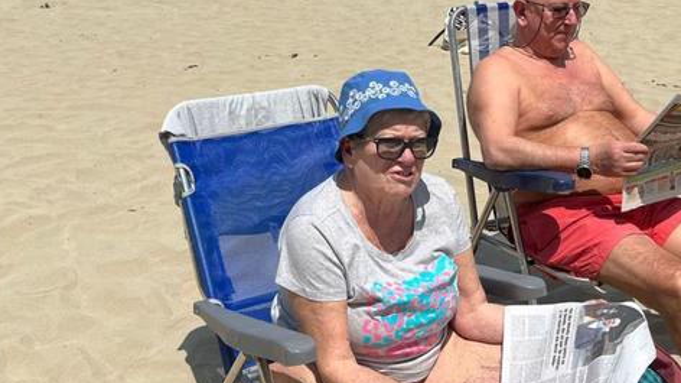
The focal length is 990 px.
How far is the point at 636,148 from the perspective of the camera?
328cm

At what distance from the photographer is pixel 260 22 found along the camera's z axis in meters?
9.22

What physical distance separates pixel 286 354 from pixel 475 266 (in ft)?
2.34

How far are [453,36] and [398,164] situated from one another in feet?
5.79

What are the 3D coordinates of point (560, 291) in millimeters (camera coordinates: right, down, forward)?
(921, 417, 4146)

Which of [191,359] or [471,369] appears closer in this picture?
[471,369]

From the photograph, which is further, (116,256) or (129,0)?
(129,0)

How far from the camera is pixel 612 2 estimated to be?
986 centimetres

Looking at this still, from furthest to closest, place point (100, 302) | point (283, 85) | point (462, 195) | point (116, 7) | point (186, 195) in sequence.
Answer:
point (116, 7) > point (283, 85) > point (462, 195) > point (100, 302) > point (186, 195)

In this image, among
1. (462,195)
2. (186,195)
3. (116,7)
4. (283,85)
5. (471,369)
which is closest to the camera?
(471,369)

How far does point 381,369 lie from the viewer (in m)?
2.59

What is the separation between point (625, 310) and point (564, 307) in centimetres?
15

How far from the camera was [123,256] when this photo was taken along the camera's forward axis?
4.40m

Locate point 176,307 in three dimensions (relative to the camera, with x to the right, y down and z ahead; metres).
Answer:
(-0.66, 0.46, 3.99)

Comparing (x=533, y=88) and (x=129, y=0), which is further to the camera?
(x=129, y=0)

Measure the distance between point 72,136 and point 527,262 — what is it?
3357 millimetres

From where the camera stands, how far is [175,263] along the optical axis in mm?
4354

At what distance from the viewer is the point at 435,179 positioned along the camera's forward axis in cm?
274

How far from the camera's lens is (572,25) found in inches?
145

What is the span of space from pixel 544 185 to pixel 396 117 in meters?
1.09

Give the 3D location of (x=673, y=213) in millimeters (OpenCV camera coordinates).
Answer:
(1155, 76, 3444)

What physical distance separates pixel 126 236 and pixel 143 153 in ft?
3.92

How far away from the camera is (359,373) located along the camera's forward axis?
240cm
